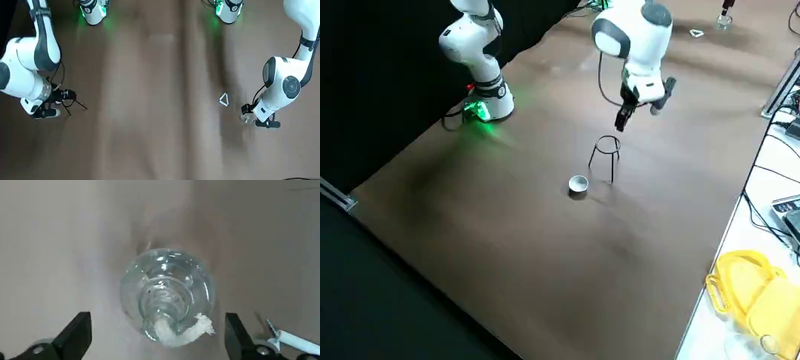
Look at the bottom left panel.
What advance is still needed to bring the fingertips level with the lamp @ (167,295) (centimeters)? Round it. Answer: About 3 cm.
